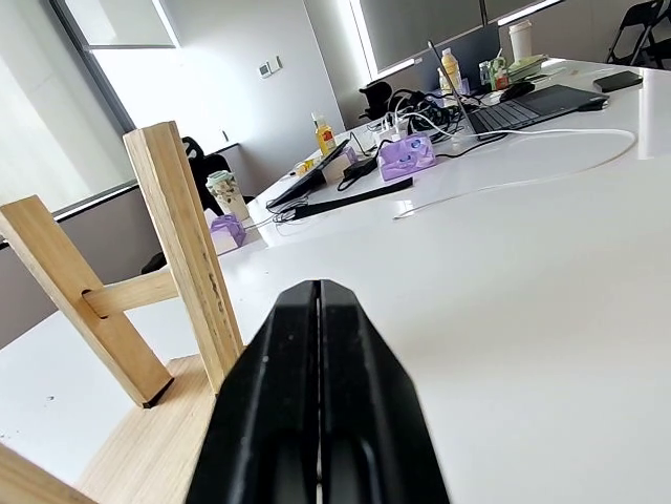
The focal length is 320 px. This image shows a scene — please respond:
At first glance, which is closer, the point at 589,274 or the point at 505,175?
the point at 589,274

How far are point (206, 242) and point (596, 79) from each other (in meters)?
1.051

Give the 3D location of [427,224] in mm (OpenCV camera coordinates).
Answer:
(148, -68, 465)

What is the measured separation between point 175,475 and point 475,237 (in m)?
0.374

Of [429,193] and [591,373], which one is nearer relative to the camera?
[591,373]

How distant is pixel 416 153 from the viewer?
0.700m

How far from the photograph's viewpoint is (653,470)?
0.481ft

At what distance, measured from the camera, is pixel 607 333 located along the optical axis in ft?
0.709

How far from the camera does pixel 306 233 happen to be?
0.635 meters

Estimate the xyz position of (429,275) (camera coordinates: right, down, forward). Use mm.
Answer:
(114, 5, 351)

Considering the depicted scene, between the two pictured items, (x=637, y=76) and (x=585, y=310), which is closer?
(x=585, y=310)

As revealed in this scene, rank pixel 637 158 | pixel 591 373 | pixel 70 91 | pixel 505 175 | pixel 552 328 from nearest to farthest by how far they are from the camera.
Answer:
pixel 591 373 → pixel 552 328 → pixel 637 158 → pixel 505 175 → pixel 70 91

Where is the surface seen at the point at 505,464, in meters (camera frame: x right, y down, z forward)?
(0.099, 0.106, 0.175)

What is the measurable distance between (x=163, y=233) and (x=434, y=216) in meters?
0.386

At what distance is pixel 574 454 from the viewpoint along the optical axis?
0.547ft

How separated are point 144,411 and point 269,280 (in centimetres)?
24.6

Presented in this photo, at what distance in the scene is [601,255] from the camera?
27.9 centimetres

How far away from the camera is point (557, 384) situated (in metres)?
0.200

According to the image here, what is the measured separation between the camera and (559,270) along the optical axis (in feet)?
0.932

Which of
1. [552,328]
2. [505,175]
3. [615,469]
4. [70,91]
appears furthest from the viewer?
[70,91]

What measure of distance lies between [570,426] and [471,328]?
9.7cm

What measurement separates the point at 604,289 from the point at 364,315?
269mm

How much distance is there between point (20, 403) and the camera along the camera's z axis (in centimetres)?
45.8
